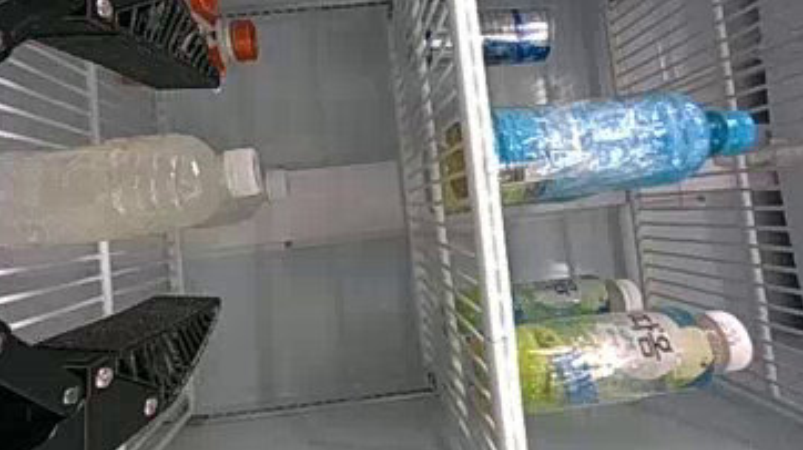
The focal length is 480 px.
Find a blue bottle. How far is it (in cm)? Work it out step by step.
Pixel: (584, 149)
Edge pixels: (623, 101), (631, 187)
Span in the image = sqrt((631 - 623)^2 + (187 - 101)^2) = 86 px
Physical span ≈ 5.8 cm
Distance from the camera = focal length * physical span / span in the image = 480 * 5.8 / 86 = 32.4 cm
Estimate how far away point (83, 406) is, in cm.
10.7
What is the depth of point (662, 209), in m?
0.556
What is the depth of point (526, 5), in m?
0.602
